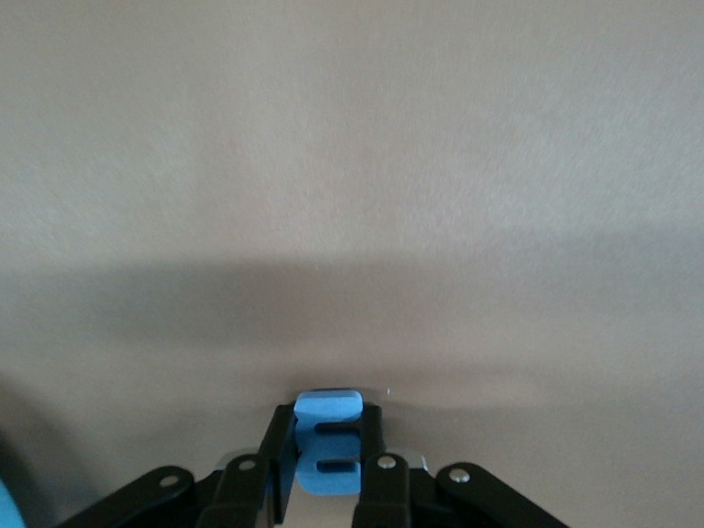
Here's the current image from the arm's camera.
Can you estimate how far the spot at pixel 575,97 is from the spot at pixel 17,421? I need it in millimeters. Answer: 243 mm
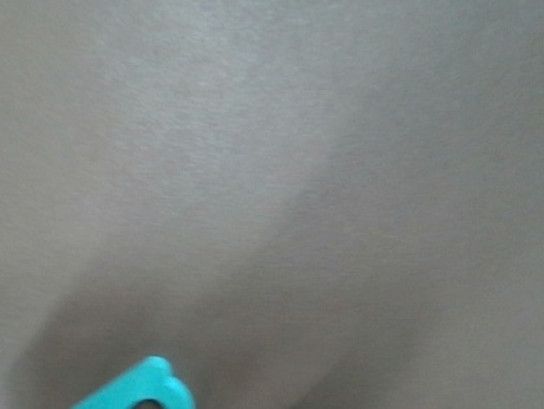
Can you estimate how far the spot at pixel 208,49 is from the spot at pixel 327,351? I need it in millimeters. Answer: 90 mm
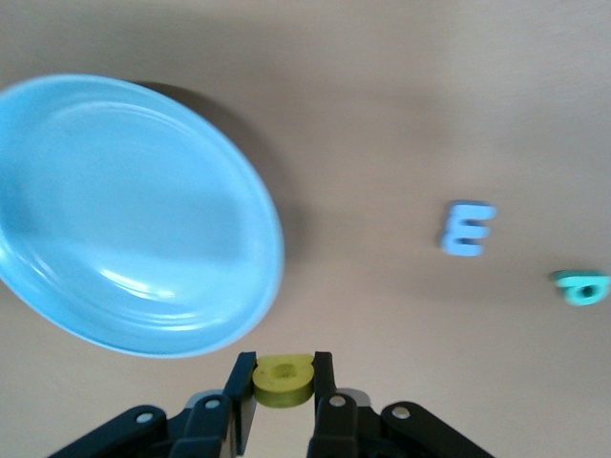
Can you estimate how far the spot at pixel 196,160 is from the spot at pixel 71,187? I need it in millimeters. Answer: 90 mm
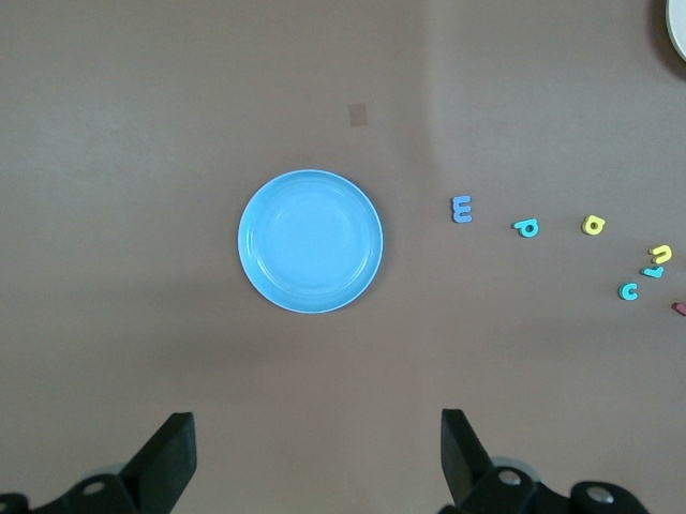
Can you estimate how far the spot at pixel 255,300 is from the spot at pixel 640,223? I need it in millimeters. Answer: 561 mm
